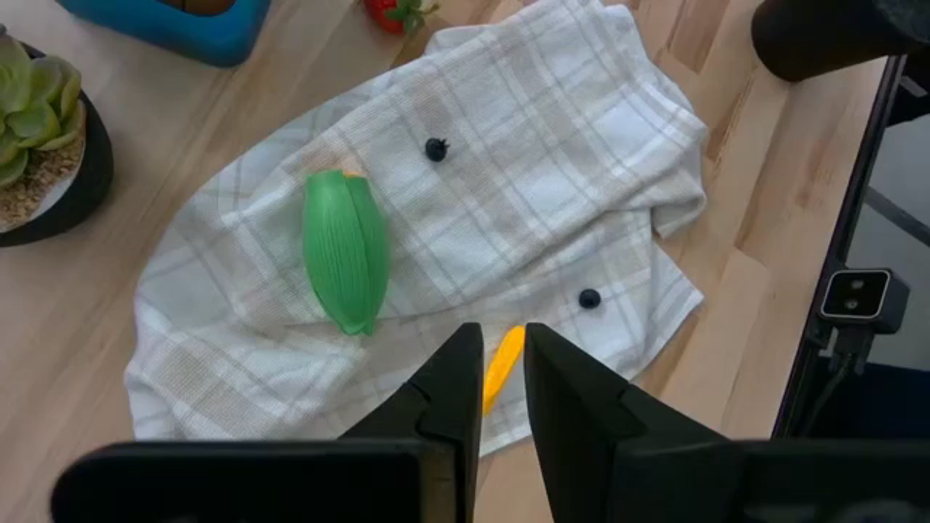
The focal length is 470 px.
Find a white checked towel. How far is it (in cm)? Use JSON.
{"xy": [525, 218], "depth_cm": 32.3}
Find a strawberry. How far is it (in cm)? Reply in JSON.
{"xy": [395, 22], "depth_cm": 31.8}
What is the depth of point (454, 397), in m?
0.07
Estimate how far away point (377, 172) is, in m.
0.29
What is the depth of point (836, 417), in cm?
38.3
